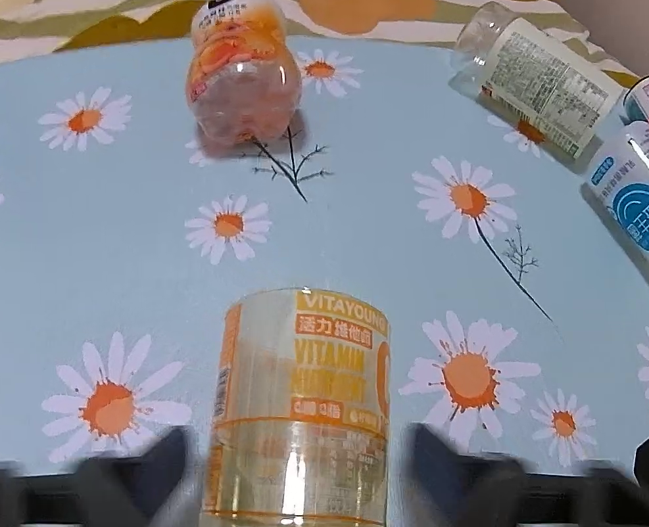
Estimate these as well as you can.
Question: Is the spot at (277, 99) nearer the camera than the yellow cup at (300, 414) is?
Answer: no

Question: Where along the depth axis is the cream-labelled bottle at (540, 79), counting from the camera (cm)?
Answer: Roughly 27.0 centimeters from the viewpoint.

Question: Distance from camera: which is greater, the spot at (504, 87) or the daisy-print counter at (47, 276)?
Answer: The spot at (504, 87) is more distant.

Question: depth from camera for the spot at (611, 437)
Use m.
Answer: Estimated at 0.199 meters.

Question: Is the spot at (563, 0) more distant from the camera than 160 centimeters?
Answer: no

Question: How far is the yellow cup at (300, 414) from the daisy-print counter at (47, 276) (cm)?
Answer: My estimate is 15.5 centimeters.

